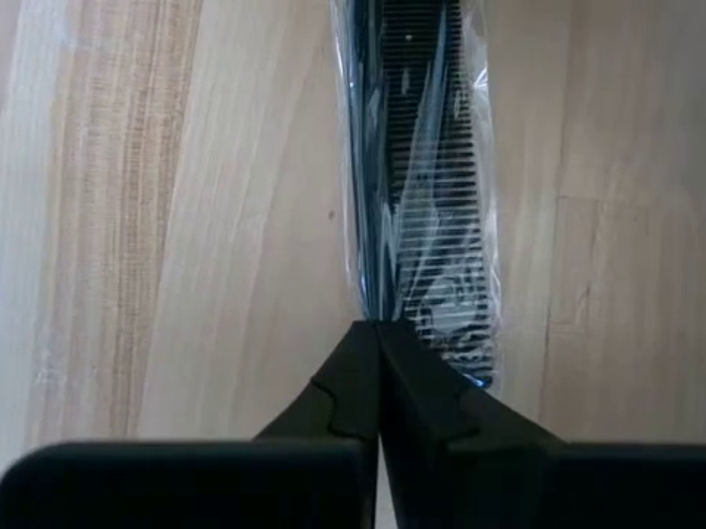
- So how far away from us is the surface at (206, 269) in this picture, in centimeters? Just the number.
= 10.6
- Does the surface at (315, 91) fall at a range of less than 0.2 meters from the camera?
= yes
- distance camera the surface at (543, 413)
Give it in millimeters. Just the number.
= 107
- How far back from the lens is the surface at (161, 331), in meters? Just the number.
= 0.105
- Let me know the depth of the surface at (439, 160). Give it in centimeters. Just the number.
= 10.7
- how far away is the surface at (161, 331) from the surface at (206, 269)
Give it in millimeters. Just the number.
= 17
